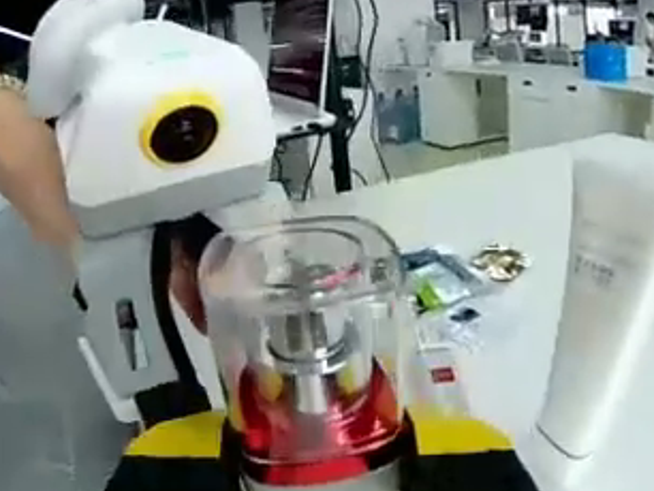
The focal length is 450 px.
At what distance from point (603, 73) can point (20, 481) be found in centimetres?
308.1

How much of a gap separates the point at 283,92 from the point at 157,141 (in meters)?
0.769

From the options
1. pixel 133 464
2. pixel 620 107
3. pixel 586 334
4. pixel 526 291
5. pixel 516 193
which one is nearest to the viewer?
pixel 133 464

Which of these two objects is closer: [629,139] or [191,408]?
[191,408]

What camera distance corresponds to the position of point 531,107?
9.020 feet

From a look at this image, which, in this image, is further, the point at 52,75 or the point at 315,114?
the point at 315,114

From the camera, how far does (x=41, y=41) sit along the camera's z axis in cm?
11.6

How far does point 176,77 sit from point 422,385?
0.836ft

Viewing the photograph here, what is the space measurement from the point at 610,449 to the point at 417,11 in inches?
194.08

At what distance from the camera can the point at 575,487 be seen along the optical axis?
21.1 centimetres

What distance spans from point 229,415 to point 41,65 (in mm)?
123

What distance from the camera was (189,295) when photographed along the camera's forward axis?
19.0cm

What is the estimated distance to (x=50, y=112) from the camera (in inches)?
5.07

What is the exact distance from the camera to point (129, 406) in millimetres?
125

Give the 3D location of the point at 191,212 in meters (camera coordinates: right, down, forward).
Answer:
(-0.049, -0.012, 0.158)

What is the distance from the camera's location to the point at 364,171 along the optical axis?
2.366 m

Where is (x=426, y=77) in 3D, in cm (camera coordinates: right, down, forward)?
(88.8, -147.9, 372.8)

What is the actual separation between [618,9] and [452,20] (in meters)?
2.306

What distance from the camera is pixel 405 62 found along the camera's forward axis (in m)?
4.077

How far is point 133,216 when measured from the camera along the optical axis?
5.62 inches

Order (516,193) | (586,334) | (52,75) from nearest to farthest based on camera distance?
(52,75)
(586,334)
(516,193)

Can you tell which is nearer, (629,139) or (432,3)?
(629,139)

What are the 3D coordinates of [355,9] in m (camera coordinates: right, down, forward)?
(0.303, -2.410, 4.149)
